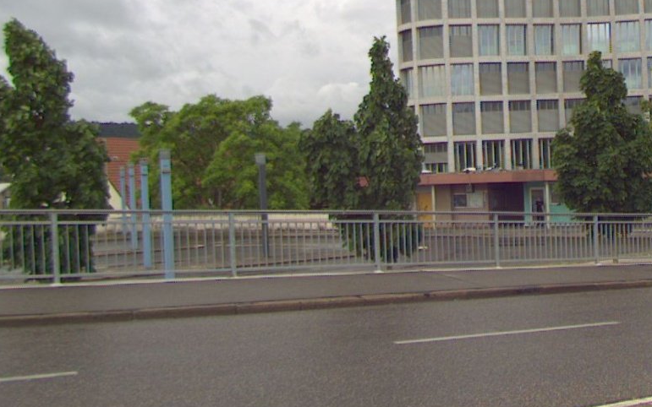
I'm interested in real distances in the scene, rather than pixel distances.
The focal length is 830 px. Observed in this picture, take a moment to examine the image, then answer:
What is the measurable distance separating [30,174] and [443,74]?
68525 mm

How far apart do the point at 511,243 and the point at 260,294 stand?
609cm

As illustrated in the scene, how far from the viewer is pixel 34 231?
44.3ft

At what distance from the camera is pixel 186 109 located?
54.7m

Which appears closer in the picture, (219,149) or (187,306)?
(187,306)

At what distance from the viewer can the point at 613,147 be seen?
54.9ft

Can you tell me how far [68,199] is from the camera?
1343cm

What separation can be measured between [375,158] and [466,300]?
14.0 ft

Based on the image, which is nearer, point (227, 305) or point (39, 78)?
point (227, 305)

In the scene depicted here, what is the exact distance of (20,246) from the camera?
13.1 meters

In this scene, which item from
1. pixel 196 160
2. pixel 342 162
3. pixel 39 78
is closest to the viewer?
pixel 39 78

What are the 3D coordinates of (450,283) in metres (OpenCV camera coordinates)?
(1.89, 1.16, 12.50)

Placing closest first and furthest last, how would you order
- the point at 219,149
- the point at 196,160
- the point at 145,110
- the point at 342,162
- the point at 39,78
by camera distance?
the point at 39,78
the point at 342,162
the point at 219,149
the point at 145,110
the point at 196,160

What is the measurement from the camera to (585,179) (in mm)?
16984

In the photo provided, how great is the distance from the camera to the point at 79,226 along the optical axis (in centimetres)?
1407

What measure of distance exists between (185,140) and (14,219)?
160ft

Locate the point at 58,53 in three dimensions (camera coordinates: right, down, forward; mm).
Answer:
(-3974, -2199, 13392)

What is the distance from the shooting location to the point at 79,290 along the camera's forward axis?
453 inches

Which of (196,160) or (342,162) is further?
(196,160)

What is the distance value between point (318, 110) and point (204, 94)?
1628 inches

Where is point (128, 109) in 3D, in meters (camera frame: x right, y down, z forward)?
(-12.56, -5.92, 56.71)

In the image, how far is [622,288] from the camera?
12.0m

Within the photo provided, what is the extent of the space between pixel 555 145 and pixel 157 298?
972cm
